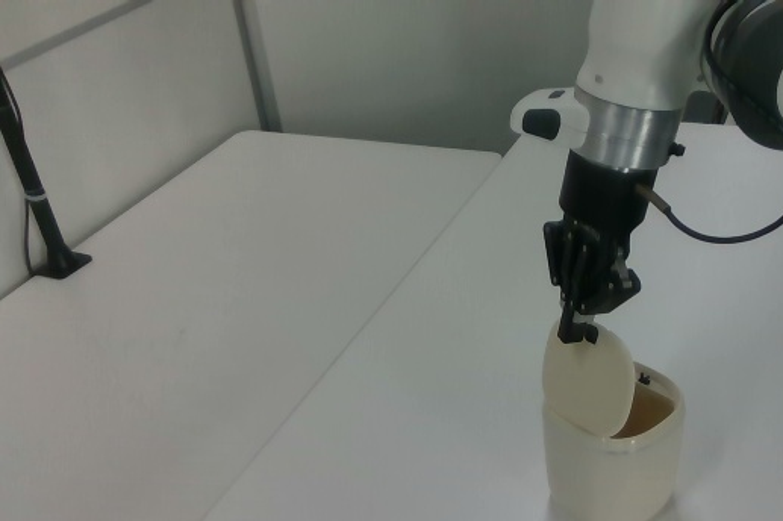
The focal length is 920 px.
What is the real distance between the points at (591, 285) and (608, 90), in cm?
17.7
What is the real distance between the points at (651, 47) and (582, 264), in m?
0.191
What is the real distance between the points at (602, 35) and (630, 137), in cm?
7.7
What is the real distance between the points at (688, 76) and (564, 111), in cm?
9.7
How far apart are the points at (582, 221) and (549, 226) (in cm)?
8.8
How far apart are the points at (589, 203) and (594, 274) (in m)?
0.069
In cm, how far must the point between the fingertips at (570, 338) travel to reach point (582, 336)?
1.8
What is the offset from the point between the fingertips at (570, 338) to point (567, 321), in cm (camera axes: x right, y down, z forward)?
-0.5, -1.4, -2.1
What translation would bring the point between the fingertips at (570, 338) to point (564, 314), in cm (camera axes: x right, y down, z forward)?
-0.7, -2.1, -1.8
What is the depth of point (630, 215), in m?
0.749
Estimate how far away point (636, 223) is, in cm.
75.8
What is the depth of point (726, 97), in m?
0.660
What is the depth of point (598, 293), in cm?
77.7
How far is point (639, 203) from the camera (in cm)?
74.7
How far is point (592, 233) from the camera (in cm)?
77.7
